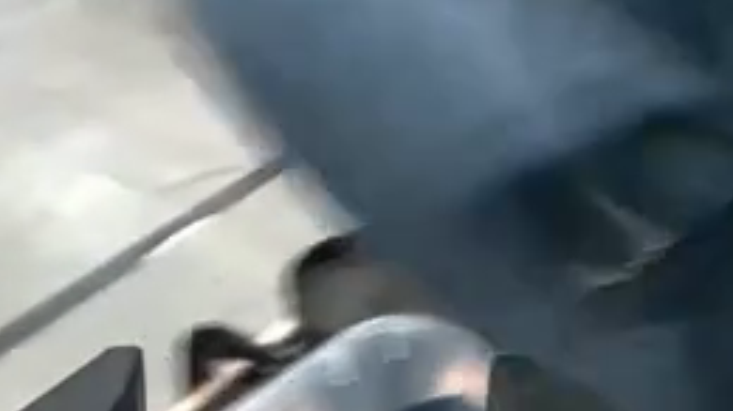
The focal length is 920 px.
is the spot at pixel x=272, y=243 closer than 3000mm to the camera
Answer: Yes.
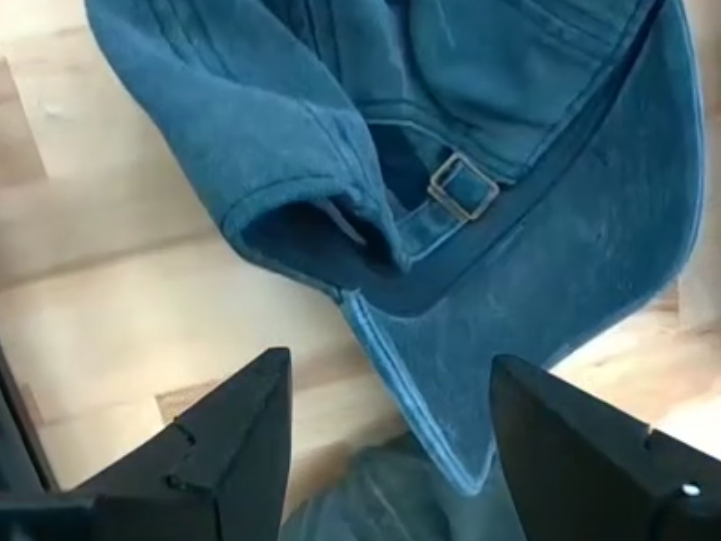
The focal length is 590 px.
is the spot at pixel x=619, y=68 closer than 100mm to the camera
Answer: No.
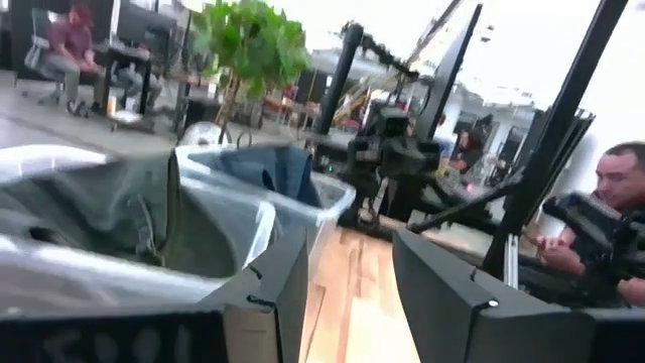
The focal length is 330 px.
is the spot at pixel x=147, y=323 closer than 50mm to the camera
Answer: Yes.
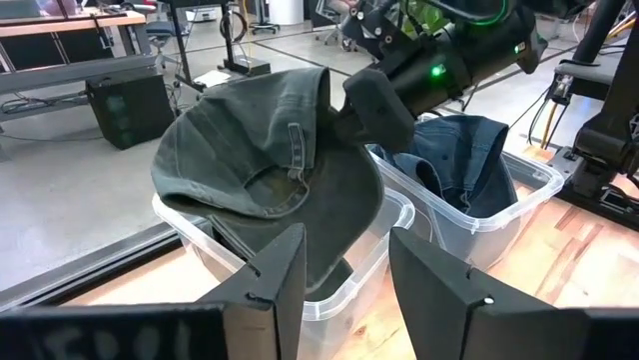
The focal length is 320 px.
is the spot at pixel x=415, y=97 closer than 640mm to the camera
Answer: Yes.
